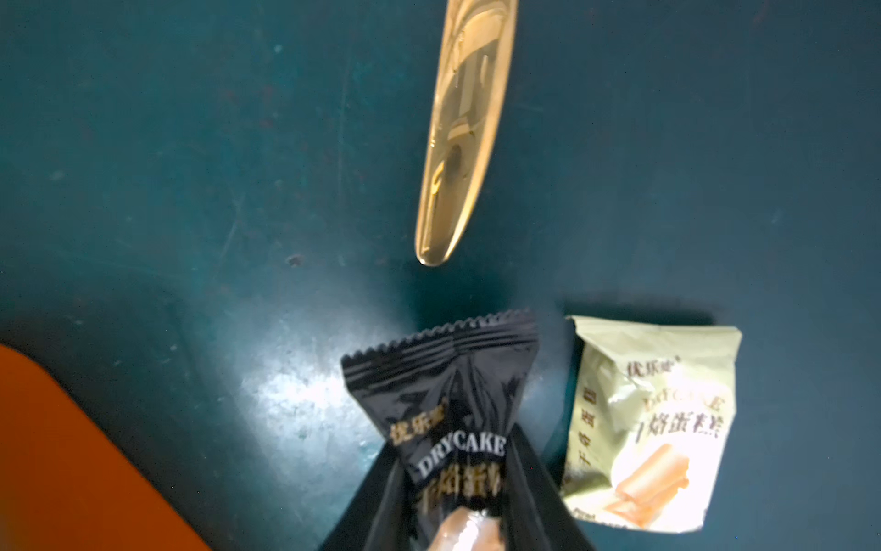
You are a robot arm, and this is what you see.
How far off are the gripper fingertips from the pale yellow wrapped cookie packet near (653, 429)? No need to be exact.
60 millimetres
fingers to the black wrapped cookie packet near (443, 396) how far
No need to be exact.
29 millimetres
